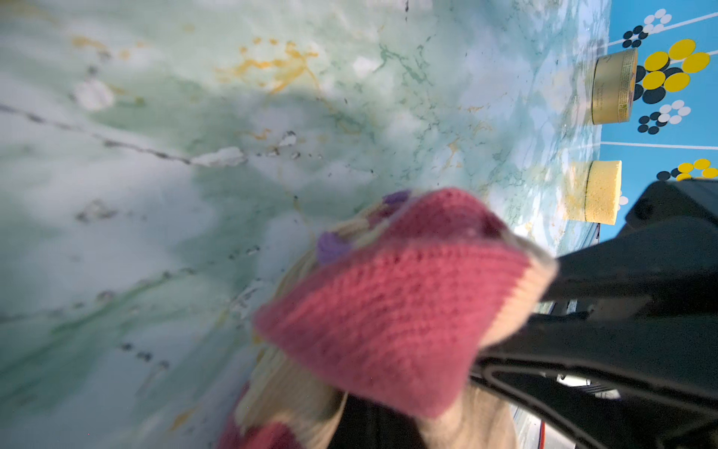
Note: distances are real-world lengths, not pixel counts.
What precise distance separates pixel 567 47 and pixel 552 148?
0.332 feet

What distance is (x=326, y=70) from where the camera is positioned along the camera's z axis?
7.6cm

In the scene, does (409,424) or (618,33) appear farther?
(618,33)

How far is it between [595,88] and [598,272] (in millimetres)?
440

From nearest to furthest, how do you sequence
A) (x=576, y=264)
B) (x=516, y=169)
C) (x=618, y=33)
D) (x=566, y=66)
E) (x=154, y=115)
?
1. (x=154, y=115)
2. (x=576, y=264)
3. (x=516, y=169)
4. (x=566, y=66)
5. (x=618, y=33)

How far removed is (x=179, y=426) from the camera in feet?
0.195

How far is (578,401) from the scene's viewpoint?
0.077 meters

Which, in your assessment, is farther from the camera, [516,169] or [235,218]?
[516,169]

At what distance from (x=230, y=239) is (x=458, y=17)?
5.22 inches

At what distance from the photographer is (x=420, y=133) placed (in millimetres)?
109

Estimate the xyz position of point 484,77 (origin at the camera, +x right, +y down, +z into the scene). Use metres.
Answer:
(0.063, -0.069, 0.143)

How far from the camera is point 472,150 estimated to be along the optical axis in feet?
0.463

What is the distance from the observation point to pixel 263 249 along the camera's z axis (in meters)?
0.069

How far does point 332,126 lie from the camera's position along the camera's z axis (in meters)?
0.080

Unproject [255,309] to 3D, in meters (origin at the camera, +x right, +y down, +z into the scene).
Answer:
(-0.032, 0.026, 0.069)

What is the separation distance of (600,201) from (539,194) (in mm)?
271

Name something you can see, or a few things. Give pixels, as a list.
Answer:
- socks (389, 304)

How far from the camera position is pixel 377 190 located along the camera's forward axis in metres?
0.096
